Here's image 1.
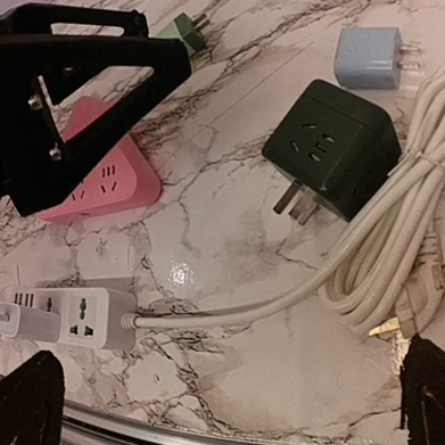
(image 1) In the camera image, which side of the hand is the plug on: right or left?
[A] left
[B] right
B
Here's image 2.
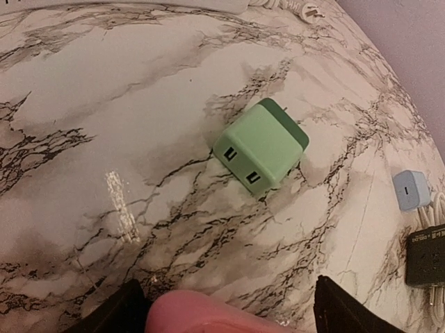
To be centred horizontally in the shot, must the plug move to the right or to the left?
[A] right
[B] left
B
